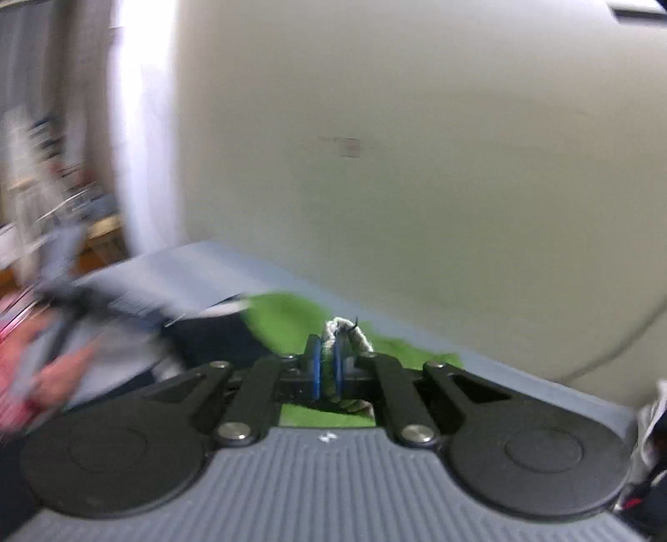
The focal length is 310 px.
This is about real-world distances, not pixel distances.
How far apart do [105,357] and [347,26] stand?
46.7 centimetres

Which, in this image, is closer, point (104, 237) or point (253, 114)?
point (253, 114)

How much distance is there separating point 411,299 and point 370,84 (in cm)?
23.3

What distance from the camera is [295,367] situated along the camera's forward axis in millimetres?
98

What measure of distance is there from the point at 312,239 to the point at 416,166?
0.593 feet

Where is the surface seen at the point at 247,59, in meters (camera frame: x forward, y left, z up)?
(0.370, 0.138, 0.327)

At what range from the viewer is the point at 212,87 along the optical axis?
0.445 m

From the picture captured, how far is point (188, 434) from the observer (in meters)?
0.052

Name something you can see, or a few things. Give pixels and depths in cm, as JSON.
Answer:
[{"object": "striped bedsheet", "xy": [200, 267], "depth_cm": 52.4}]

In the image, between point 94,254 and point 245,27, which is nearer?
point 245,27

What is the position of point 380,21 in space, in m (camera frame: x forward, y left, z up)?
(0.232, -0.042, 0.257)

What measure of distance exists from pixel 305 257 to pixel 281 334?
0.149m

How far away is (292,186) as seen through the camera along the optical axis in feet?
1.314

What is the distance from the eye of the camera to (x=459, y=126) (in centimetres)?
23.1

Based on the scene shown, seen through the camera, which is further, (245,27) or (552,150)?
(245,27)

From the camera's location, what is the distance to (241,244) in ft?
1.786

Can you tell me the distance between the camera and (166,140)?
60.4 centimetres

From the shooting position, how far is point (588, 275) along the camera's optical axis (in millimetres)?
192
